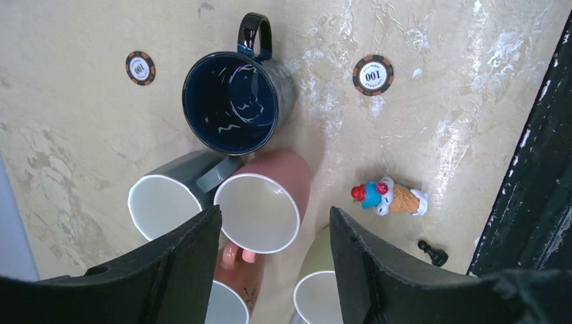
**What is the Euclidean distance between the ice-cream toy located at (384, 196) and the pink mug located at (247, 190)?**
0.137 meters

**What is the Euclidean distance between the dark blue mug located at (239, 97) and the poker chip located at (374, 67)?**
0.147 meters

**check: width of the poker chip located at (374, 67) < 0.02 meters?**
no

